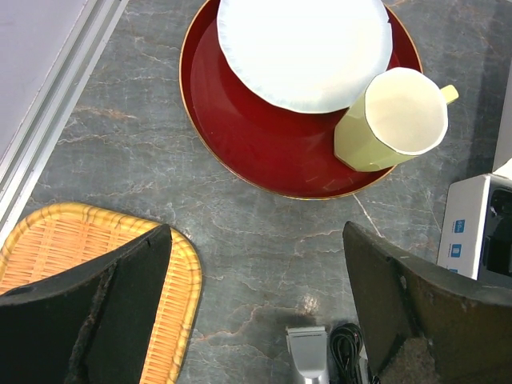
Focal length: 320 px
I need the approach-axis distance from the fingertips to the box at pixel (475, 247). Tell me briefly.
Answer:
Still 0.086 meters.
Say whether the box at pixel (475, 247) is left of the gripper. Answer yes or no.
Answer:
No.
